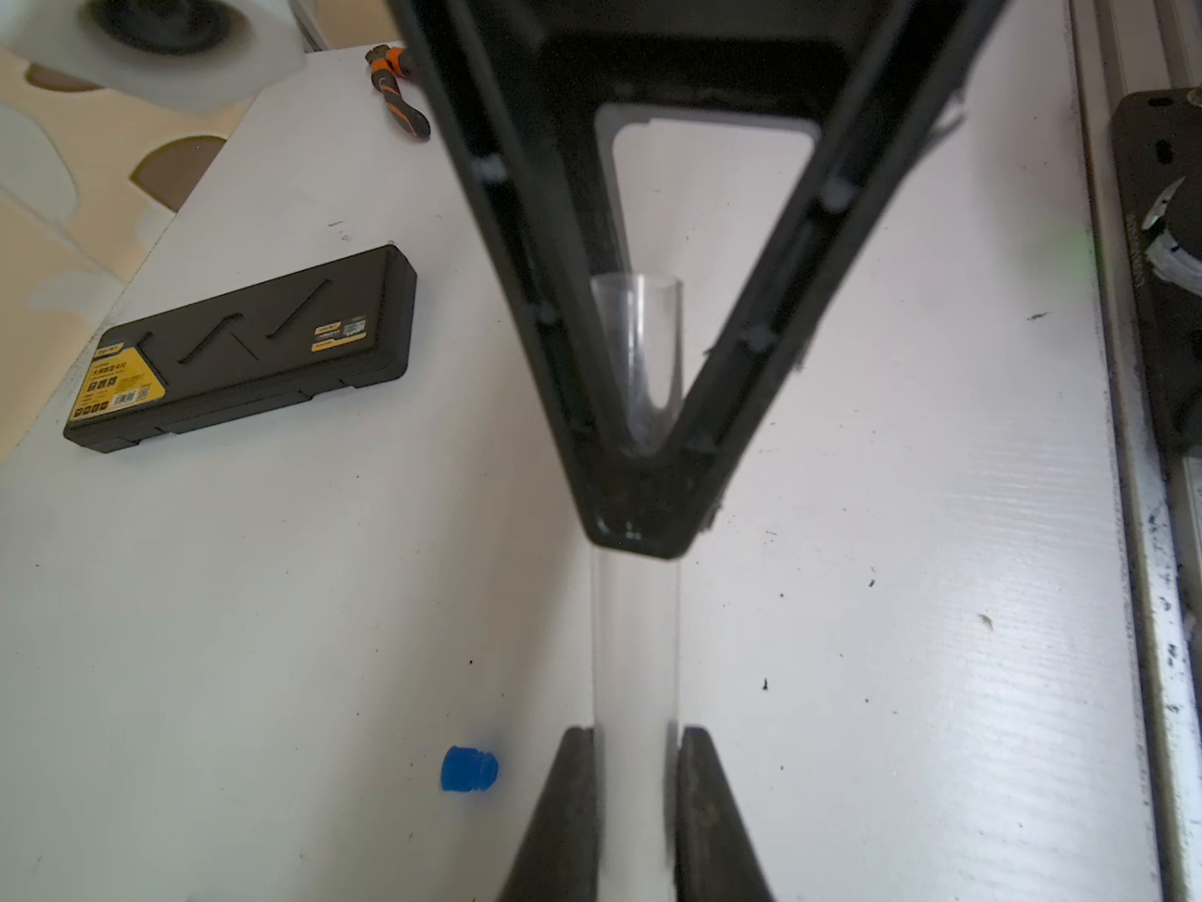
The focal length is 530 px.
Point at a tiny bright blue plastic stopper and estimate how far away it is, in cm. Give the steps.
Position in the image: (467, 769)
Opposite edges: (441, 769), (499, 769)
Size in the image = 499 - 441 = 58 px
Real size ~ 2.4 cm
Distance from the camera = focal length * real size / size in the image = 530 * 2.4 / 58 = 21.9 cm
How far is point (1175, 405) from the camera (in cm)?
21.5
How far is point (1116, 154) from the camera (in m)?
0.28
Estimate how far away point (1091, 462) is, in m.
0.23
